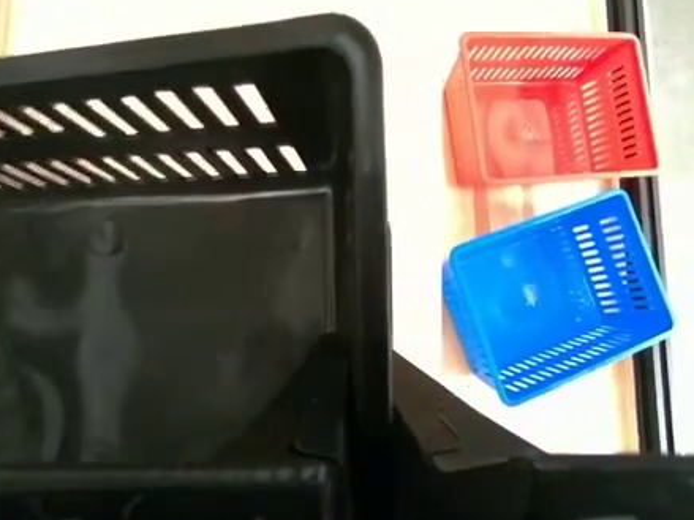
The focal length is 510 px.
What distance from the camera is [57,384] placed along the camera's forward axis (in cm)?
15.8

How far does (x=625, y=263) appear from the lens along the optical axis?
1.347ft

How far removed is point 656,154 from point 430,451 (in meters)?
0.424

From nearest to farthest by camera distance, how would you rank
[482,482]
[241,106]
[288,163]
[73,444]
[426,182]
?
[482,482] < [241,106] < [288,163] < [73,444] < [426,182]

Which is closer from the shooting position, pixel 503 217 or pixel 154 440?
pixel 154 440

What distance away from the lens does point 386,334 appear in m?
0.080

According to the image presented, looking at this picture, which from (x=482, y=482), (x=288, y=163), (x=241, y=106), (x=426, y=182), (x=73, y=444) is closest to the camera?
(x=482, y=482)

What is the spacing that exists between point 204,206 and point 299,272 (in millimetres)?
36

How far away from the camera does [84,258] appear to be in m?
0.158

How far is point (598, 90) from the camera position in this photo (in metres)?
0.448

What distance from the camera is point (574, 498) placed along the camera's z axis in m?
0.036

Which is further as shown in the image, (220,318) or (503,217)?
(503,217)

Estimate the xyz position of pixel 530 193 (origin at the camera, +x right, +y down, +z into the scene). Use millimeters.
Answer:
(151, -55, 441)

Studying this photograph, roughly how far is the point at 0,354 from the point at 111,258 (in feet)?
0.172

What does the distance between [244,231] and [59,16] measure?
31.1cm

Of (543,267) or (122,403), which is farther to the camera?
(543,267)

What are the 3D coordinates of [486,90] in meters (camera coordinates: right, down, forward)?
(0.115, -0.142, 0.442)

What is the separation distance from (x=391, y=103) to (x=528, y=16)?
0.155 metres

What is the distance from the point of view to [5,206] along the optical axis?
0.161 metres

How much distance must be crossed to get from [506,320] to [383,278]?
0.363 metres

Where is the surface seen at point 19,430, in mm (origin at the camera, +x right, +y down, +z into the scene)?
(-109, 57, 160)

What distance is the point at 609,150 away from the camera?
0.441 m

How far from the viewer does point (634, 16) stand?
474 millimetres
